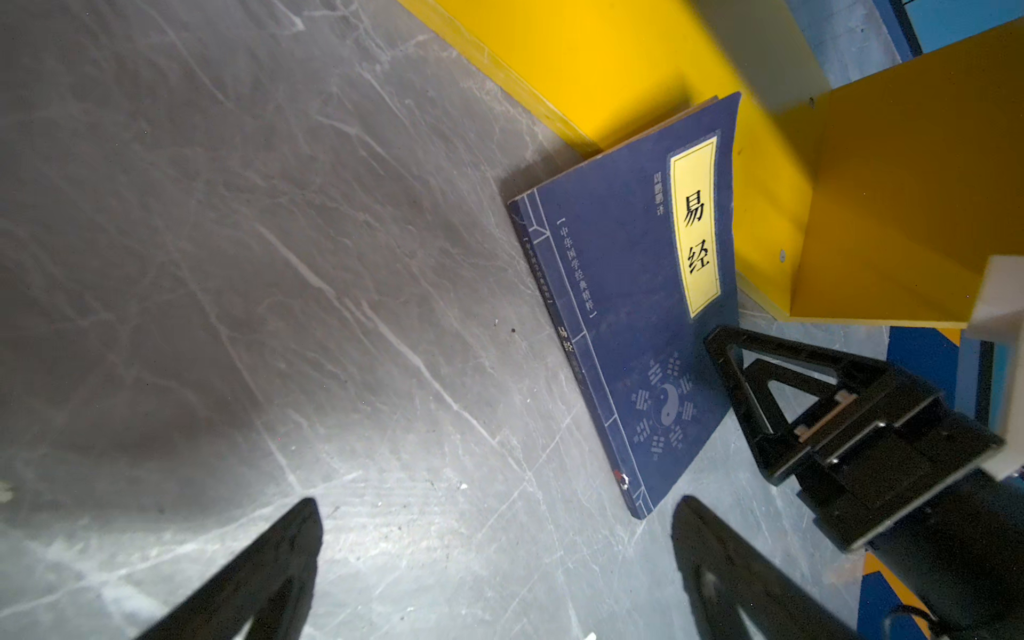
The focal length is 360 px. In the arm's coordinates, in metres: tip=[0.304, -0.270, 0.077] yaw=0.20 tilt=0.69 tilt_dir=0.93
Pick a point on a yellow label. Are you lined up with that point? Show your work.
Yellow label: at (691, 167)
Where the gripper would land if lowered vertically: (414, 443)
Gap right in the image ~ 0.140 m
Gap up in the image ~ 0.121 m
Image right, in the arm's axes = (cos(yaw), sin(yaw)) = (cos(0.20), sin(0.20)) = (0.980, 0.199)
Image up, in the arm's axes = (-sin(yaw), cos(yaw)) = (-0.199, 0.980)
Move = gap right * image right + gap up * image up = 0.140 * (0.980, 0.199) + 0.121 * (-0.199, 0.980) = (0.113, 0.146) m
Goal = tip + move = (0.304, -0.270) + (0.113, 0.146) = (0.417, -0.124) m
Length of the move = sqrt(0.113**2 + 0.146**2) = 0.185 m
Lined up (within 0.02 m)? 0.185 >= 0.02, so no
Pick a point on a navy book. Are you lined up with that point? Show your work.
Navy book: at (624, 230)
Where the gripper would land if lowered vertically: (414, 443)
Gap right in the image ~ 0.100 m
Gap up in the image ~ 0.087 m
Image right, in the arm's axes = (cos(yaw), sin(yaw)) = (cos(0.20), sin(0.20)) = (0.980, 0.199)
Image up, in the arm's axes = (-sin(yaw), cos(yaw)) = (-0.199, 0.980)
Move = gap right * image right + gap up * image up = 0.100 * (0.980, 0.199) + 0.087 * (-0.199, 0.980) = (0.081, 0.105) m
Goal = tip + move = (0.304, -0.270) + (0.081, 0.105) = (0.385, -0.165) m
Length of the move = sqrt(0.081**2 + 0.105**2) = 0.133 m
Lined up (within 0.02 m)? 0.133 >= 0.02, so no
